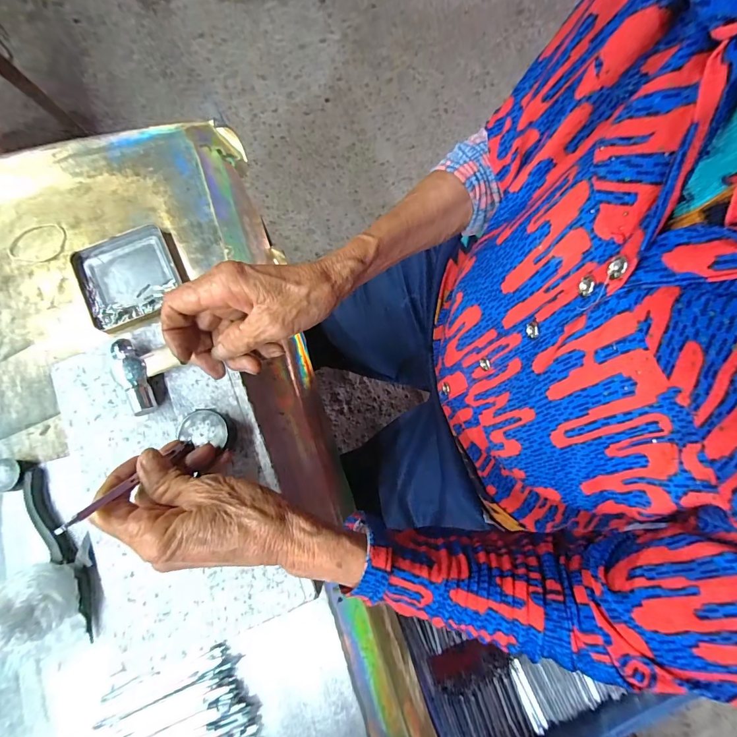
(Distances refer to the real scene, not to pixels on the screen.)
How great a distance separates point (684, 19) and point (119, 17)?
1.877m

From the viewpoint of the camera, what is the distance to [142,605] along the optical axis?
0.269 metres

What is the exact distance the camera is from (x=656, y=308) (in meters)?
0.164

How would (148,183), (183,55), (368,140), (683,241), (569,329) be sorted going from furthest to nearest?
(183,55)
(368,140)
(148,183)
(569,329)
(683,241)

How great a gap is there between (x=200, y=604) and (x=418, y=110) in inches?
50.88

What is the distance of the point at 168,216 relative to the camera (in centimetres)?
42.7

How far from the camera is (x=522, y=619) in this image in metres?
0.224

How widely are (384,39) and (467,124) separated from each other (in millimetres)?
402

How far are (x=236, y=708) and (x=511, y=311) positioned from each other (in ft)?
1.285

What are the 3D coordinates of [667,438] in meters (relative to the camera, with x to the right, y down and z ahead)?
(0.147, 0.035, 0.185)

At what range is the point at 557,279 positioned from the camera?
22.6cm

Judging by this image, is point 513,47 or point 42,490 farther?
point 513,47

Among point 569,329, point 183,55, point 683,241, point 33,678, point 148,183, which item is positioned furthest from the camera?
point 183,55

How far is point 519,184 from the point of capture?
27.3 centimetres

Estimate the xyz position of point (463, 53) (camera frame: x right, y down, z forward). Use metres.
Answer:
(0.290, -0.966, 1.148)

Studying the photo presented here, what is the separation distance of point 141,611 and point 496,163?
429 mm

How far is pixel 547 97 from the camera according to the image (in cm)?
23.8

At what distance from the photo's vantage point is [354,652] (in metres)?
0.339

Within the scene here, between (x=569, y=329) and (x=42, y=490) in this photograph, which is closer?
(x=569, y=329)

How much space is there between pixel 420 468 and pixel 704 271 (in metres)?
0.327

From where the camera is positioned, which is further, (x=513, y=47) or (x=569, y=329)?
(x=513, y=47)

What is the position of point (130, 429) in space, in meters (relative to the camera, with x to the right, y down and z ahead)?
(-0.189, 0.048, 0.297)

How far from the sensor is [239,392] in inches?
11.99
